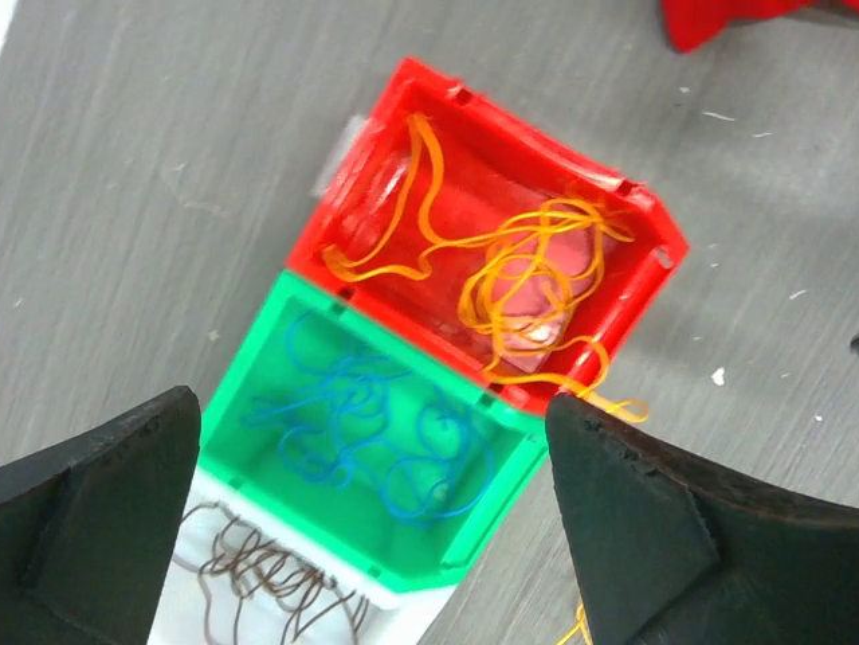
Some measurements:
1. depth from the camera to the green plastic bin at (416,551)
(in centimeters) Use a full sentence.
The camera is separated from the green plastic bin at (416,551) by 34.6 centimeters.
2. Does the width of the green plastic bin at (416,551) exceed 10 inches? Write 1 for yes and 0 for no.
0
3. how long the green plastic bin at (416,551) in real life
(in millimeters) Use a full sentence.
The actual length of the green plastic bin at (416,551) is close to 183 millimeters.
